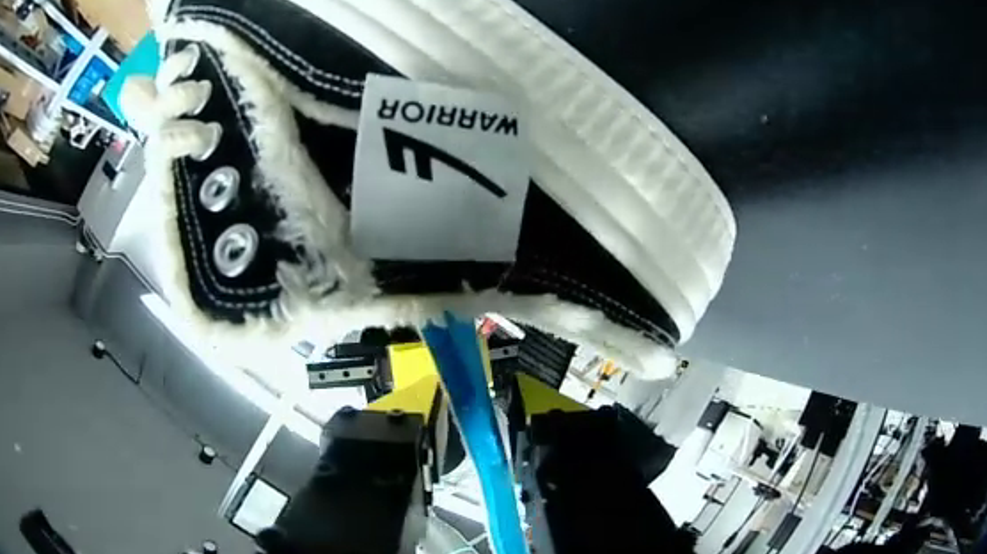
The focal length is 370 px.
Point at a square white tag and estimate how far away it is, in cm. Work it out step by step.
Pixel: (441, 173)
Opposite edges: (356, 165), (527, 179)
Span in the image = √((527 - 356)² + (179 - 165)²) = 172 px
Physical span ≈ 3.8 cm
Depth = focal length × physical span / span in the image = 370 × 3.8 / 172 = 8.2 cm
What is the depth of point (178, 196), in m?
0.07
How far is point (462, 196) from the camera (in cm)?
8.0
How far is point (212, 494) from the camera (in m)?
2.06
